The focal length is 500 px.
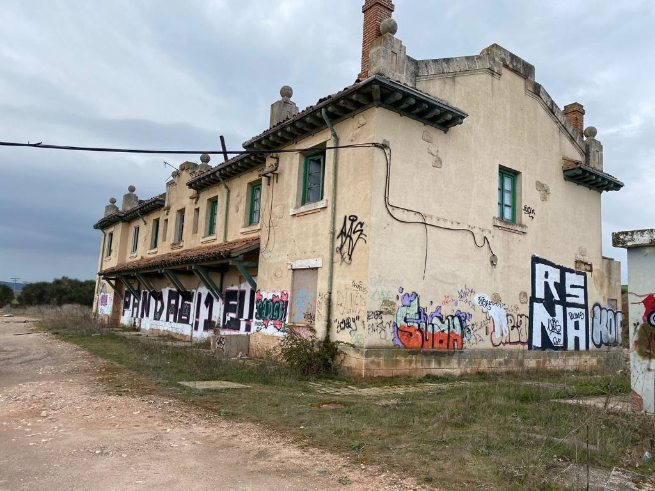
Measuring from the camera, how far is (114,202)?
1119 inches

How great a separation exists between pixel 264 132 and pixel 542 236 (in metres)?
7.83

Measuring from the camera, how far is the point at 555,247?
1369 cm

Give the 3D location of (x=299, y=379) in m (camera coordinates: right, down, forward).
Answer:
(-0.53, 2.54, 9.50)

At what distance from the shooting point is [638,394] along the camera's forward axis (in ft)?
20.0

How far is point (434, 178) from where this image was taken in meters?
11.1

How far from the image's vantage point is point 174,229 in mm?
20312

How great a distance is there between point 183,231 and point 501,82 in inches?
496

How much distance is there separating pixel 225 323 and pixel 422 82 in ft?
29.2

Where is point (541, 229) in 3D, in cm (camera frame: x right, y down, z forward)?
(569, -42, 1335)

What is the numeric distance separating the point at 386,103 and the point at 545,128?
6012 millimetres

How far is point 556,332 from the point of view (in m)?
13.3

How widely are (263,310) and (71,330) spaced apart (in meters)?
11.9

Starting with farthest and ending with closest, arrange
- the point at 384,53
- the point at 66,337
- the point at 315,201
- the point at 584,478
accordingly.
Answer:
1. the point at 66,337
2. the point at 315,201
3. the point at 384,53
4. the point at 584,478

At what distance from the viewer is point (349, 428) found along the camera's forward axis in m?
5.68

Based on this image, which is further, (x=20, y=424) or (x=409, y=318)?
(x=409, y=318)

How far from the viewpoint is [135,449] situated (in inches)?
190

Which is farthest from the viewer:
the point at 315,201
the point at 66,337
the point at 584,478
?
the point at 66,337

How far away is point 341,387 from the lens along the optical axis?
29.4 feet

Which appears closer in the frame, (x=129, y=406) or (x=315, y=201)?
(x=129, y=406)

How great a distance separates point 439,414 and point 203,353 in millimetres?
7803

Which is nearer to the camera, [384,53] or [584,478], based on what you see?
[584,478]

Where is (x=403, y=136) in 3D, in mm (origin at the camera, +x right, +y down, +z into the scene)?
(1628, -2323, 10695)
